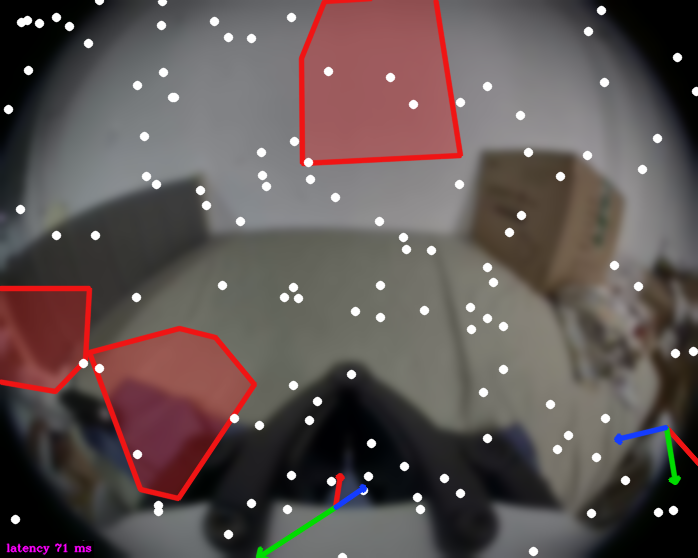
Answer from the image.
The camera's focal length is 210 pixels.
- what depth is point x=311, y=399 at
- 0.074 m
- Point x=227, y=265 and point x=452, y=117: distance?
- 1.203 m
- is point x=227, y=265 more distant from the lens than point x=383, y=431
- yep
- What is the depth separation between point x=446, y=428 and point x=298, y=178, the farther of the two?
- 0.706 m
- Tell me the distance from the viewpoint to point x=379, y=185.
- 0.933 m
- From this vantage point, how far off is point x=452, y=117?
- 0.728 m
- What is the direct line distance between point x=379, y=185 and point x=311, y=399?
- 1.008 m
